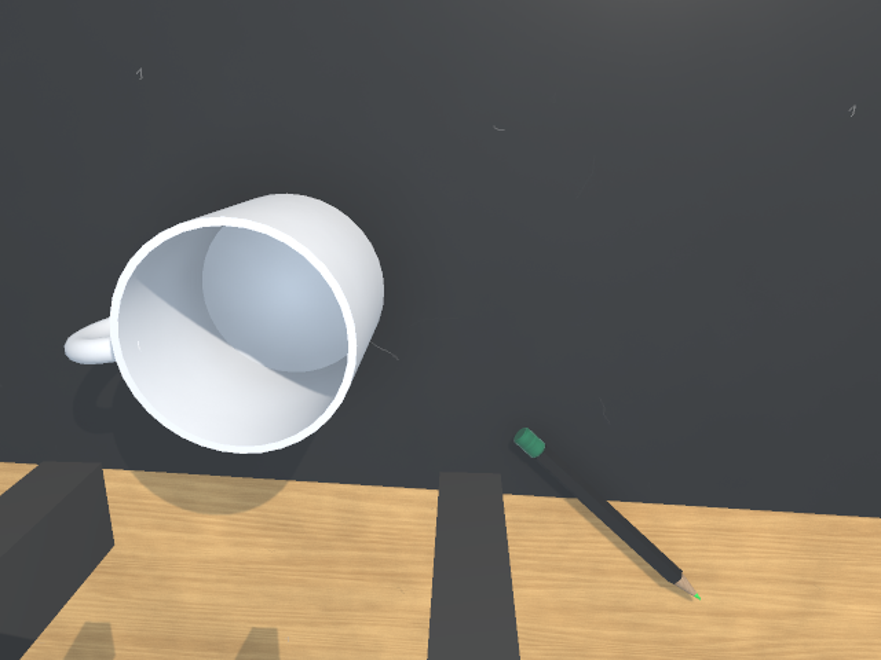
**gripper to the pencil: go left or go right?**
right

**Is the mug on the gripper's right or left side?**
left

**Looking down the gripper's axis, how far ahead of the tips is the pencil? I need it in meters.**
0.188

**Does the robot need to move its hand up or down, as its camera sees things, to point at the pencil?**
down

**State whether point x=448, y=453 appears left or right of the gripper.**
right

